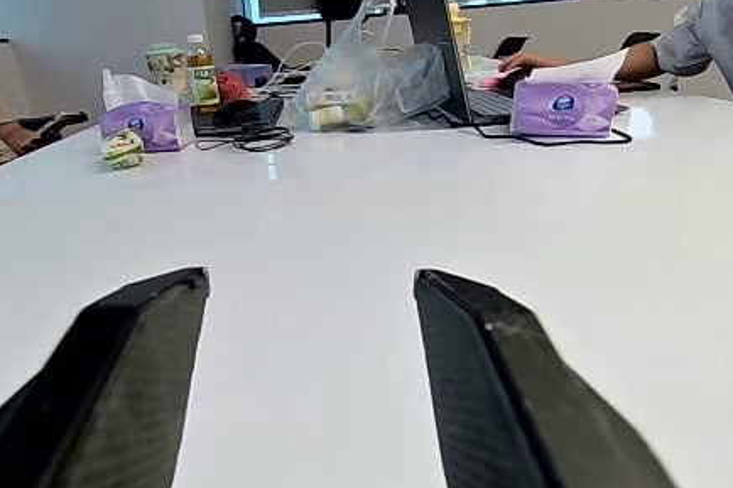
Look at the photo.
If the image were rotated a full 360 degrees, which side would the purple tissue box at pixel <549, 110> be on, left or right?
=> Right.
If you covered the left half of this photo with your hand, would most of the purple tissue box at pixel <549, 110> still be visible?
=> Yes.
